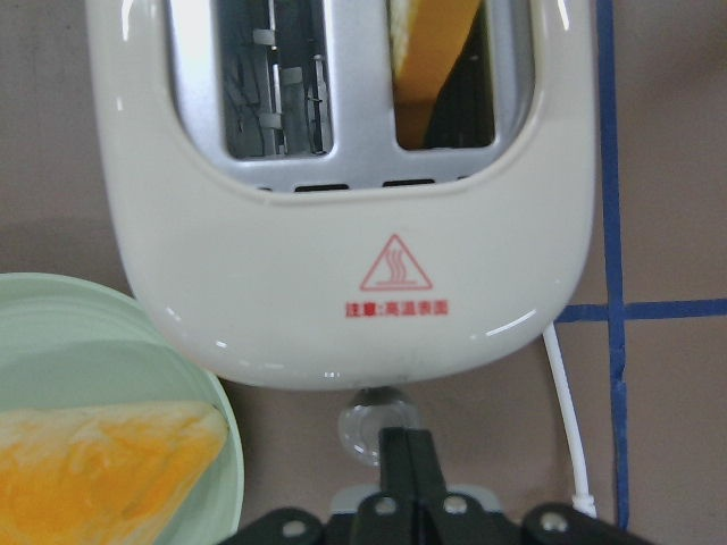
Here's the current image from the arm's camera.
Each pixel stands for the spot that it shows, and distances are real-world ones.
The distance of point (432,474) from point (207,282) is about 2.9 inches.
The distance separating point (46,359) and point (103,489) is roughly 3.1 inches.
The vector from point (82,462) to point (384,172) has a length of 7.6 inches.
